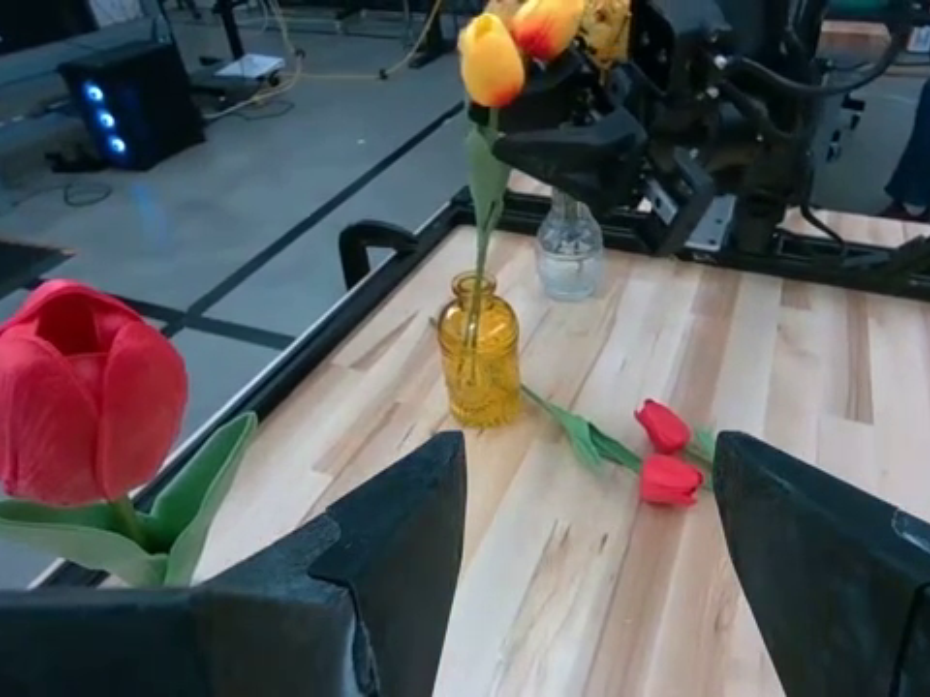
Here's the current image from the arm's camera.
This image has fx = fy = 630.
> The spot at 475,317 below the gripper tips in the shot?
No.
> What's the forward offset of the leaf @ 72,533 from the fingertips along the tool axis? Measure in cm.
2.4 cm.
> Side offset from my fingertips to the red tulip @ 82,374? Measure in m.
Left 0.086 m.
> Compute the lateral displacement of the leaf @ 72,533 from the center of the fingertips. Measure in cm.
Left 11.7 cm.
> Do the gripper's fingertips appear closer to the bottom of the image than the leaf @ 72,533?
No.
